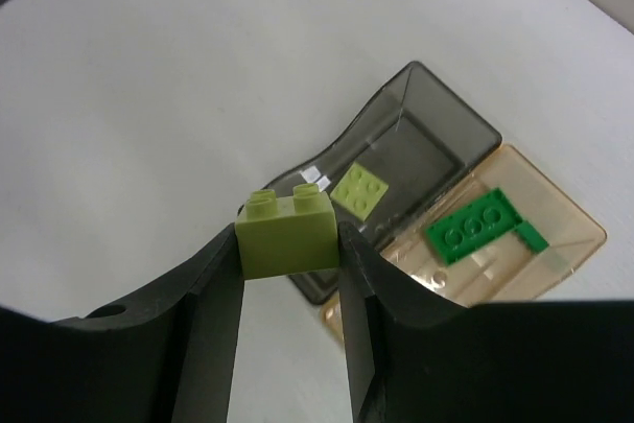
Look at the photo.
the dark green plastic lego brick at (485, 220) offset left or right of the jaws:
right: 13.3 centimetres
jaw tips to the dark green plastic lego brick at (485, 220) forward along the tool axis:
8.3 centimetres
